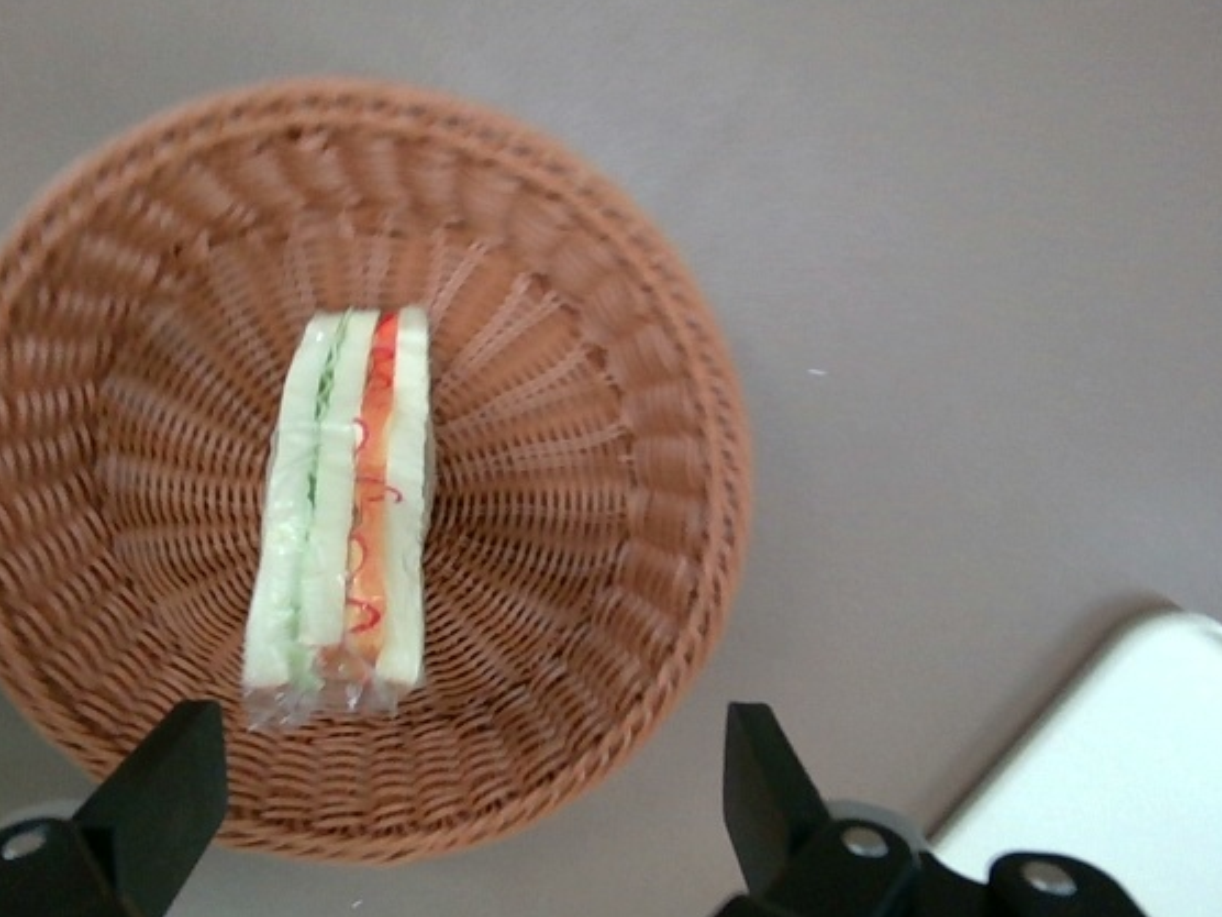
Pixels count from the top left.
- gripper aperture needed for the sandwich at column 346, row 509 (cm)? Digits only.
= 5.0
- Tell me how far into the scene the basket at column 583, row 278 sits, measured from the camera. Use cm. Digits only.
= 32.2
